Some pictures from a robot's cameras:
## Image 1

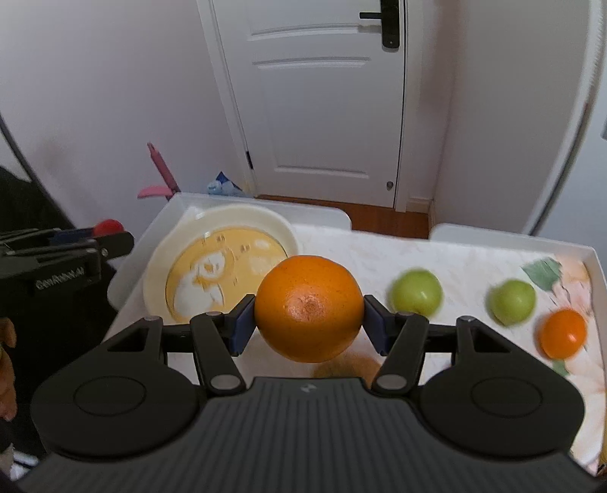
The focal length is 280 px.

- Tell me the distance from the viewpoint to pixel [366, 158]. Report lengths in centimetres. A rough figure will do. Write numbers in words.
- one hundred twenty-five centimetres
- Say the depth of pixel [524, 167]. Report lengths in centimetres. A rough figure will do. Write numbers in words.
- thirty-six centimetres
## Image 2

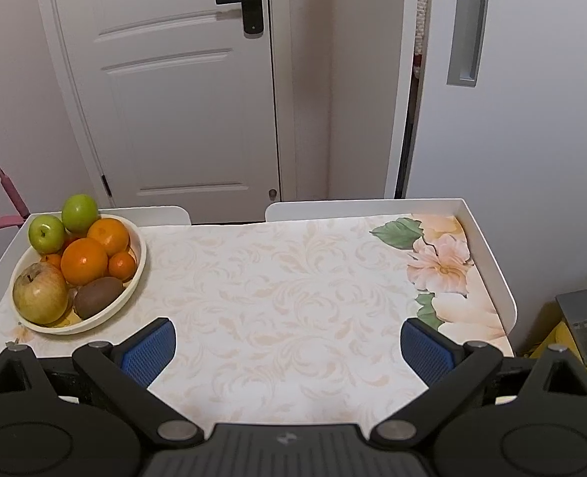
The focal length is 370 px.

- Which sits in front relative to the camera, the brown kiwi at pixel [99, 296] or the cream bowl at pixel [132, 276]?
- the brown kiwi
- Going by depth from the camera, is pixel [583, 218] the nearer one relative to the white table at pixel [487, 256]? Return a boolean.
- false
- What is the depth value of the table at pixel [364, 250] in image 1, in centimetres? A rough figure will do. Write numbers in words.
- thirty-four centimetres
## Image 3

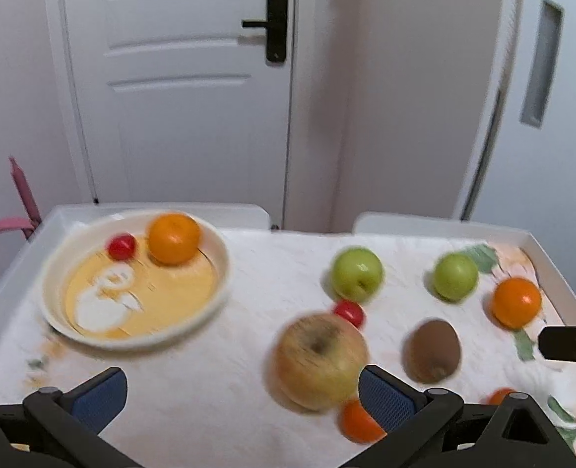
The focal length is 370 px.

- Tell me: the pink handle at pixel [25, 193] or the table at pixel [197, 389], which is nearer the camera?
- the table
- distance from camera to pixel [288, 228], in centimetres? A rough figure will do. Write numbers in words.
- one hundred fifty centimetres
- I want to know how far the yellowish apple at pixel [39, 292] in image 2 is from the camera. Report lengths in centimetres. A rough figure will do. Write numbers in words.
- thirty-four centimetres
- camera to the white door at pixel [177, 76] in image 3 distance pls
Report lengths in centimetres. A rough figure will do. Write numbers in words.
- one hundred twelve centimetres
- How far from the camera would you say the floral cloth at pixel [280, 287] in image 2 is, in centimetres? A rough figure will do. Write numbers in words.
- forty-three centimetres
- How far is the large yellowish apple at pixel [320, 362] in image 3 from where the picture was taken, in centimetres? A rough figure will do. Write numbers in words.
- twenty-four centimetres
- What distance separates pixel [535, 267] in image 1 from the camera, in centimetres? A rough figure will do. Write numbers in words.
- twenty-eight centimetres
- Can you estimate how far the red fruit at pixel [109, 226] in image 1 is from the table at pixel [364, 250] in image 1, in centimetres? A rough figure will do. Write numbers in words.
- twenty-eight centimetres
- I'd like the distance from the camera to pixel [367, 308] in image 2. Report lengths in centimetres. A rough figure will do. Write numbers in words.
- forty centimetres
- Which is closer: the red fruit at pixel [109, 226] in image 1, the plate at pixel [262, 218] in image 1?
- the red fruit
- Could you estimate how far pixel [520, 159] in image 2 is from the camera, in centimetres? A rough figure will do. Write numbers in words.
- fifty-two centimetres
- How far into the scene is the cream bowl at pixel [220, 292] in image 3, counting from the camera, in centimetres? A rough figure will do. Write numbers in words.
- thirty-two centimetres
